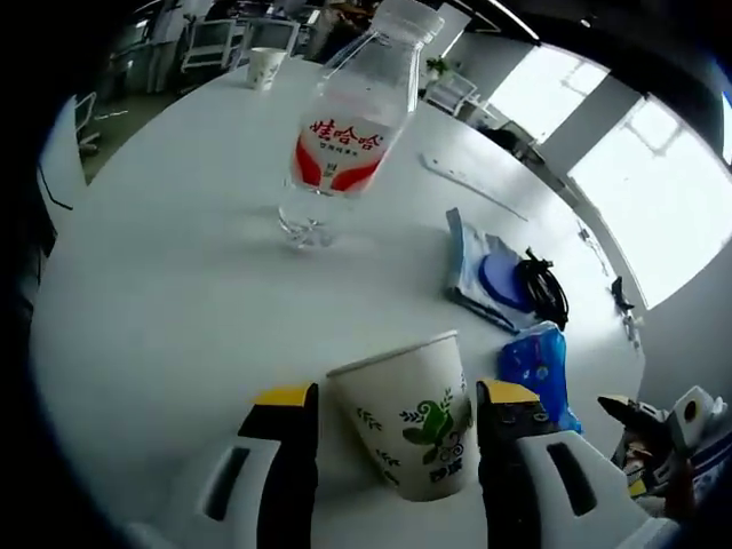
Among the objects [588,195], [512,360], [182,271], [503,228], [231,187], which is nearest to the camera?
[182,271]

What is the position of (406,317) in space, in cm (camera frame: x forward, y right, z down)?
(18.6, 1.3, 2.8)

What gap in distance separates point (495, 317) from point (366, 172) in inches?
7.38

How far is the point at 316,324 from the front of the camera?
0.494 feet

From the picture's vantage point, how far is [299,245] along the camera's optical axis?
17.5 centimetres

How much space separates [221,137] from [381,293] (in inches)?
10.18

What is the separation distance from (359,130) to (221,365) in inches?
5.71

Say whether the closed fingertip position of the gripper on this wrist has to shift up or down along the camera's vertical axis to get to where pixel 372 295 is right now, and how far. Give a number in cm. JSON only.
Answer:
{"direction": "up", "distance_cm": 4.0}

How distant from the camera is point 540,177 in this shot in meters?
2.002

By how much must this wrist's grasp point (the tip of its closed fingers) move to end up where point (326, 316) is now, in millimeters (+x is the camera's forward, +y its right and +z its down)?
(32, -40, -27)

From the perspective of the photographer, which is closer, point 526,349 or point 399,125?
point 399,125

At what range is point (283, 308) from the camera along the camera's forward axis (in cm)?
14.5

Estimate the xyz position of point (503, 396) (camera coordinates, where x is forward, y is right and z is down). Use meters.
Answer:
(0.081, 0.045, 0.045)

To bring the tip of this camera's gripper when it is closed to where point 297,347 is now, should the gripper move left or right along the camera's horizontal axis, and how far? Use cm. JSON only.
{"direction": "left", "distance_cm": 5.4}

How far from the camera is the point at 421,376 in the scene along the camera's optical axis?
0.089m

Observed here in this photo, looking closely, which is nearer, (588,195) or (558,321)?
(558,321)

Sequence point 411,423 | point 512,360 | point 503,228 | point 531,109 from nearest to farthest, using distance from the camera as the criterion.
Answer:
1. point 411,423
2. point 512,360
3. point 503,228
4. point 531,109

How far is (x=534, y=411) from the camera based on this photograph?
0.068 meters

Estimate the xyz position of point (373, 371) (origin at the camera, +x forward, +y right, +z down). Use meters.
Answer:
(0.091, -0.007, 0.035)

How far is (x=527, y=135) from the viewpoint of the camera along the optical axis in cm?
208.6

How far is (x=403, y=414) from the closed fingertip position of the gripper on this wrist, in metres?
0.038

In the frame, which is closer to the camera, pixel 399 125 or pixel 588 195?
pixel 399 125

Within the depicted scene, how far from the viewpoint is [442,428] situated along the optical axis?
88mm

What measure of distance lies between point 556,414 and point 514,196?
0.505 m

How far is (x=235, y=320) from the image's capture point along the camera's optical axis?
0.125 meters

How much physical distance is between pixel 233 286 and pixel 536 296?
0.313 m

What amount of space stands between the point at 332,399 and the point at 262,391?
0.042 meters
